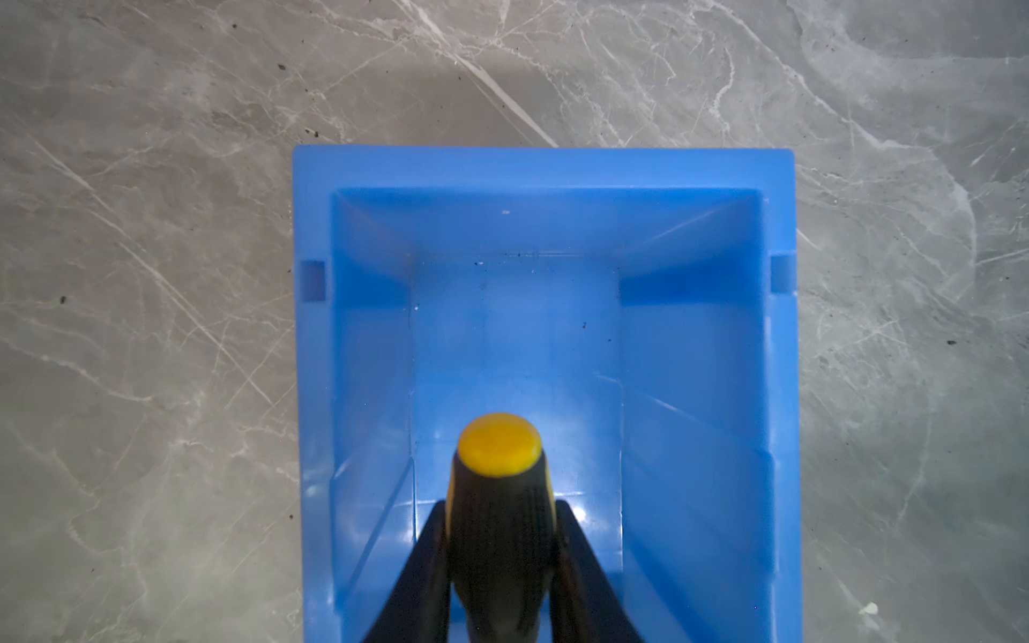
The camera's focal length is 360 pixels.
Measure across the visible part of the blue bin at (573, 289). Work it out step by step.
Actual span ≈ 15.2 cm
Opposite edges: (298, 394), (797, 394)
Span in pixels = 797 − 298 = 499 px
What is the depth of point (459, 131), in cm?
21.6
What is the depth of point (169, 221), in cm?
20.5
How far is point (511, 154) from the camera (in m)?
0.107
